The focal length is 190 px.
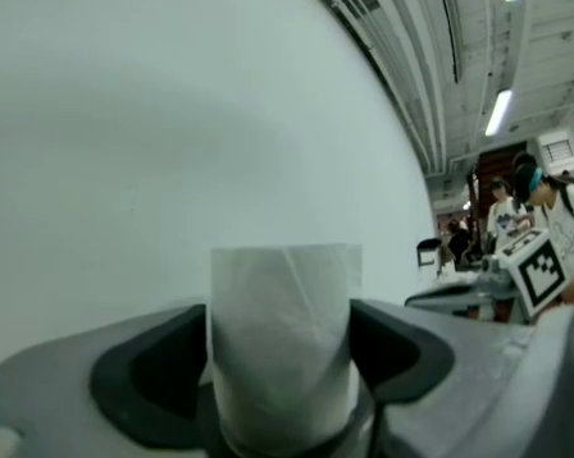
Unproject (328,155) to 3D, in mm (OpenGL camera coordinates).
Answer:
(71, 122, -306)

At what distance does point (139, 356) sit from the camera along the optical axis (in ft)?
0.17

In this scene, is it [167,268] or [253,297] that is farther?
[167,268]

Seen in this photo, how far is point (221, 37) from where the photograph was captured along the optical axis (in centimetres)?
14.7

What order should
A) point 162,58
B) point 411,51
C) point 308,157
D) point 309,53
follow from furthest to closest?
point 411,51
point 309,53
point 308,157
point 162,58

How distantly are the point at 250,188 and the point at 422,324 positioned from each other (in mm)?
158

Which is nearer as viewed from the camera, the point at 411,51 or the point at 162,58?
the point at 162,58

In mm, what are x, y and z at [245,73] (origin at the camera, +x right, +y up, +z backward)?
(-45, 176, -174)

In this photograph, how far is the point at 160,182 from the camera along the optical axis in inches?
4.25

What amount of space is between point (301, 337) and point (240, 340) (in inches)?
1.21

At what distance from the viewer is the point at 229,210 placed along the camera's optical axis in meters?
0.15

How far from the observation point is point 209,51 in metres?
0.14

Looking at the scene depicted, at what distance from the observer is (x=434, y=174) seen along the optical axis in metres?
3.46

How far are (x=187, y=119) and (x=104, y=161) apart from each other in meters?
0.07

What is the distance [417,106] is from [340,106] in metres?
2.12

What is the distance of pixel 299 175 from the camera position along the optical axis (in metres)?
0.23

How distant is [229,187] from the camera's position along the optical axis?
15.5 cm

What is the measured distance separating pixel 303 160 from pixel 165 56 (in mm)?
192

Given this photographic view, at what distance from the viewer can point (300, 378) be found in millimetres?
88

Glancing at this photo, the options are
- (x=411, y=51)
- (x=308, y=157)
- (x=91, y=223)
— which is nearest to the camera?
(x=91, y=223)

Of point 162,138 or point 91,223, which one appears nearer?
point 91,223

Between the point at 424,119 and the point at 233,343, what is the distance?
2.84 meters

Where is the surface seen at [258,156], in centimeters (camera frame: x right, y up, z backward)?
(-2.9, 7.3, -18.4)
